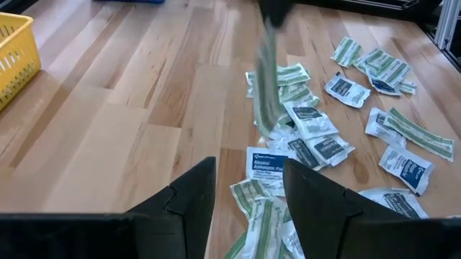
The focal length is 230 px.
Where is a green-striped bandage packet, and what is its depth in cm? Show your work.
Location: (344, 57)
Opposite edges: (338, 47), (356, 59)
Size in pixels = sqrt((356 - 338)^2 + (59 - 47)^2) = 22 px
True size ≈ 3.7 cm
Depth = focal length * true size / size in pixels = 230 * 3.7 / 22 = 38.7 cm
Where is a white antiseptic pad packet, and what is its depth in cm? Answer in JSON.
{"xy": [402, 164], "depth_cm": 26.0}
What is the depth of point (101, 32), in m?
0.347
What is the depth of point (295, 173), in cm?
9.1
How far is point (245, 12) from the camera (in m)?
0.443
